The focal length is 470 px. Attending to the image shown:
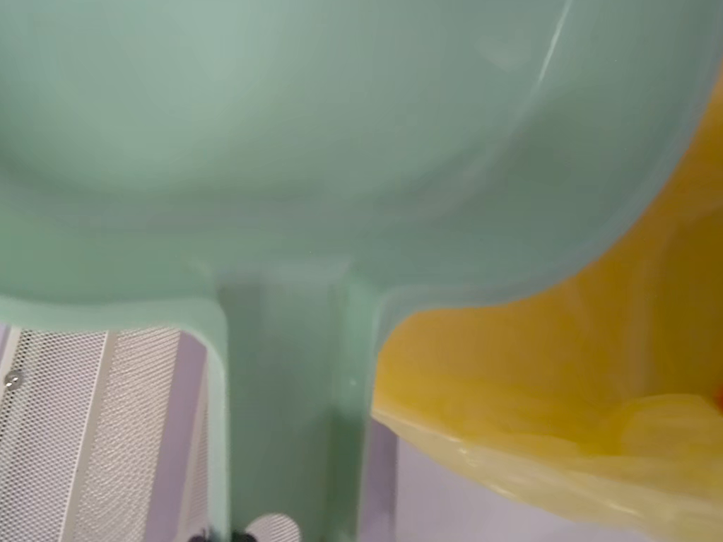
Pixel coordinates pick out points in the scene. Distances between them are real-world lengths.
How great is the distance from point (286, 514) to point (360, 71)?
0.286ft

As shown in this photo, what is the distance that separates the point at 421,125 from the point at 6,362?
34.9cm

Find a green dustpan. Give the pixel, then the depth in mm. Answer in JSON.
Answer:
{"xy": [181, 60], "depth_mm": 84}

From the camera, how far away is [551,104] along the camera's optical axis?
0.413 ft

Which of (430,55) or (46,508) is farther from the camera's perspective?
(46,508)

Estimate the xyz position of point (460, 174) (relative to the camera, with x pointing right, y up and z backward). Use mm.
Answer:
(21, 21, -124)

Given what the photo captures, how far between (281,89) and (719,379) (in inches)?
13.72

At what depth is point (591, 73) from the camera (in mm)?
125

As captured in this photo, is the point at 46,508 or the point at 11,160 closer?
the point at 11,160

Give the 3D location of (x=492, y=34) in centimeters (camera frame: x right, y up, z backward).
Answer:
(2.7, 4.9, -12.1)

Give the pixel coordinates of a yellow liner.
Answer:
(659,207)

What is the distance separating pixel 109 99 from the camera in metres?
0.08

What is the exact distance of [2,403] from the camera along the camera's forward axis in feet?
0.97

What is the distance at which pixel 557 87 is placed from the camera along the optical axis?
0.414 ft

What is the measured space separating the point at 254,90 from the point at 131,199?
0.03 metres

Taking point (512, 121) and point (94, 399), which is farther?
point (94, 399)

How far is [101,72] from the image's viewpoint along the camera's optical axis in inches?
3.00

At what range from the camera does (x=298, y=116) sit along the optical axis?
103 millimetres

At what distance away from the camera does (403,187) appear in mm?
120
